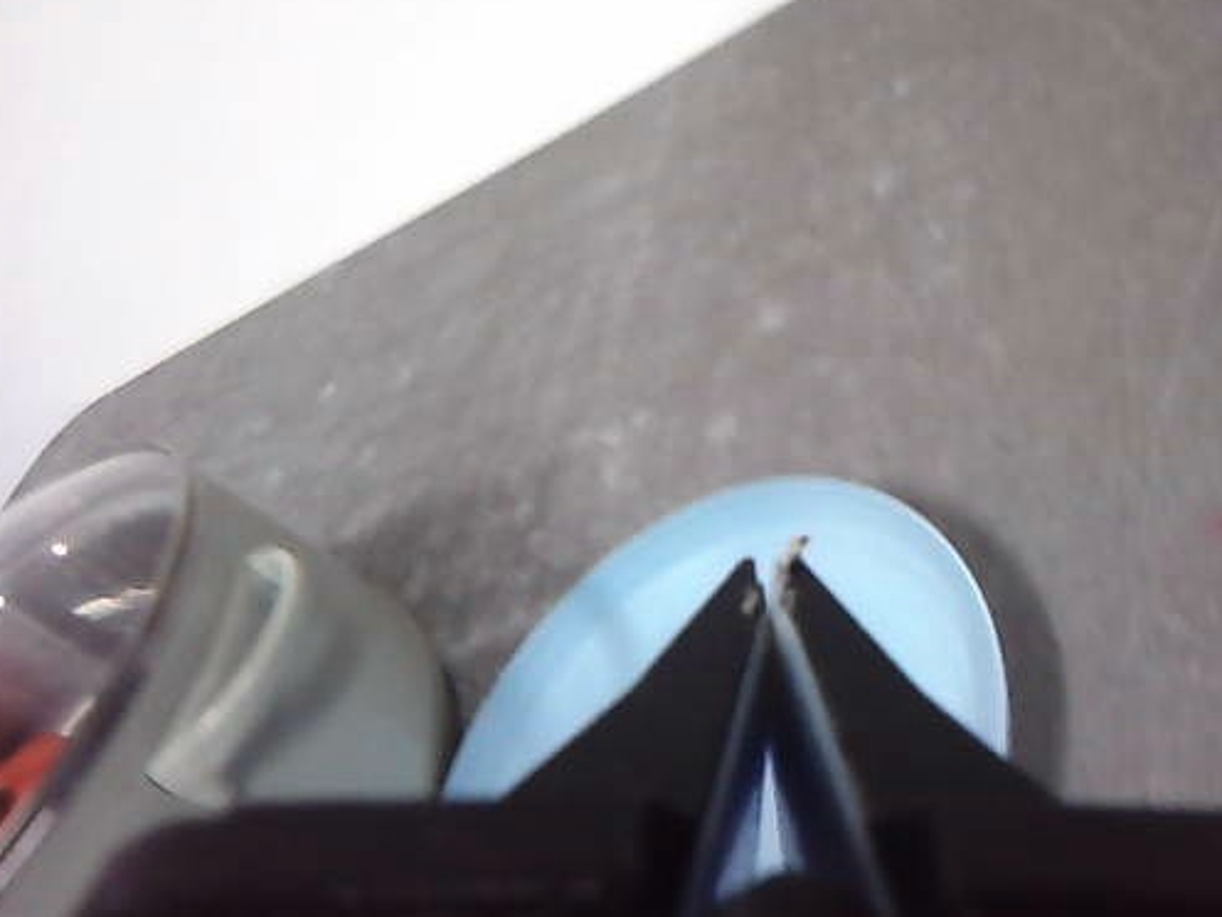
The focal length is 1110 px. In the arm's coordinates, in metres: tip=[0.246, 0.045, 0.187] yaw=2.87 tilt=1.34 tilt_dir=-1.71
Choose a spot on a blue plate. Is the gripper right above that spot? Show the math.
Blue plate: pixel (875, 550)
Spot straight below the gripper: below the image
Error right in the image ≈ -0.049 m
Error up in the image ≈ 0.164 m
Image right, in the arm's axes = (cos(yaw), sin(yaw)) = (cos(2.87), sin(2.87)) = (-0.963, 0.268)
Image up, in the arm's axes = (-sin(yaw), cos(yaw)) = (-0.268, -0.963)
Move = error right · image right + error up · image up = -0.049 · (-0.963, 0.268) + 0.164 · (-0.268, -0.963) = (0.003, -0.171) m
New position = tip + move = (0.246, 0.045) + (0.003, -0.171) = (0.249, -0.126) m
Distance to move = √(0.003² + (-0.171)²) = 0.171 m
Lined up (within 0.02 m)? 0.171 ≥ 0.02, so no
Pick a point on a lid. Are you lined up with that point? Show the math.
Lid: pixel (70, 568)
Spot straight below the gripper: below the image
Error right in the image ≈ -0.354 m
Error up in the image ≈ 0.217 m
Image right, in the arm's axes = (cos(yaw), sin(yaw)) = (cos(2.87), sin(2.87)) = (-0.963, 0.268)
Image up, in the arm's axes = (-sin(yaw), cos(yaw)) = (-0.268, -0.963)
Move = error right · image right + error up · image up = -0.354 · (-0.963, 0.268) + 0.217 · (-0.268, -0.963) = (0.283, -0.304) m
New position = tip + move = (0.246, 0.045) + (0.283, -0.304) = (0.529, -0.259) m
Distance to move = √(0.283² + (-0.304)²) = 0.415 m
Lined up (within 0.02 m)? 0.415 ≥ 0.02, so no
